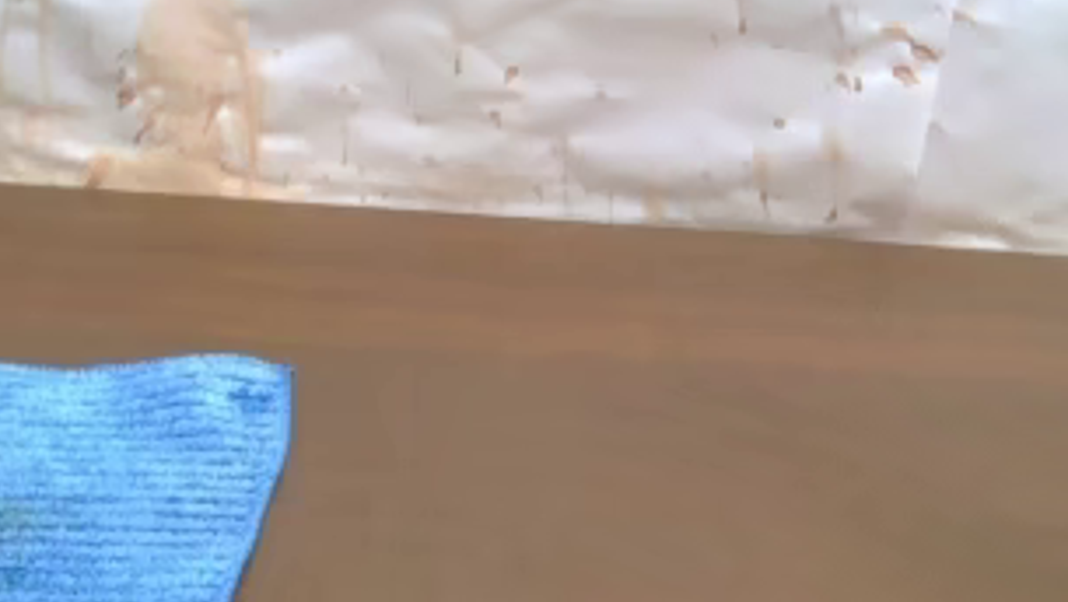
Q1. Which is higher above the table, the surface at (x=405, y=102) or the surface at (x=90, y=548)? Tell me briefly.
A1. It's the surface at (x=405, y=102).

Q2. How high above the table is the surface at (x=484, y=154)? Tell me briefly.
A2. Its height is 0.03 m.

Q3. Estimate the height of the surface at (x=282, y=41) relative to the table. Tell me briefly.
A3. It's 0.08 m up.

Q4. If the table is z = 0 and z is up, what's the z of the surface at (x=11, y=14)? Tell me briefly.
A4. It's 0.08 m up.

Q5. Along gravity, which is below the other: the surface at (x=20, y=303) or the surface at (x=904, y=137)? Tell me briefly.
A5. The surface at (x=20, y=303) is lower.

